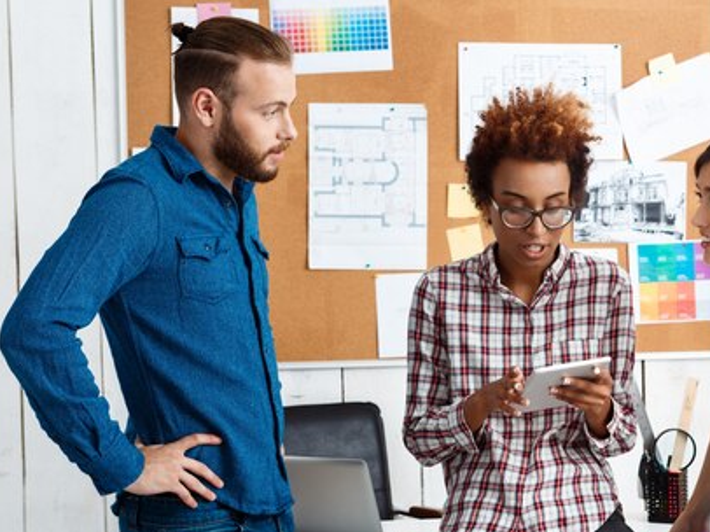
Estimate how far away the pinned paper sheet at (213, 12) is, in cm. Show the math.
Endpoints: (196, 13), (232, 9)
Real size ~ 9.8 cm
Size in pixels = sqrt((232 - 196)**2 + (13 - 9)**2) = 36 px
Focal length ~ 1230 px
Depth = focal length * real size / size in pixels = 1230 * 9.8 / 36 = 334.8 cm
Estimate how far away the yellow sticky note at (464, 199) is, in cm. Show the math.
Endpoints: (462, 183), (462, 219)
Real size ~ 10.0 cm
Size in pixels = 219 - 183 = 36 px
Depth = focal length * real size / size in pixels = 1230 * 10.0 / 36 = 341.7 cm
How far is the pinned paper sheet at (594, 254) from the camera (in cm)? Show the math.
Endpoints: (572, 249), (618, 249)
Real size ~ 13.0 cm
Size in pixels = 618 - 572 = 46 px
Depth = focal length * real size / size in pixels = 1230 * 13.0 / 46 = 347.6 cm
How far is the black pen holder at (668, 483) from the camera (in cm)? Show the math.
Endpoints: (673, 428), (654, 523)
Real size ~ 19.6 cm
Size in pixels = sqrt((673 - 654)**2 + (523 - 428)**2) = 97 px
Depth = focal length * real size / size in pixels = 1230 * 19.6 / 97 = 248.5 cm
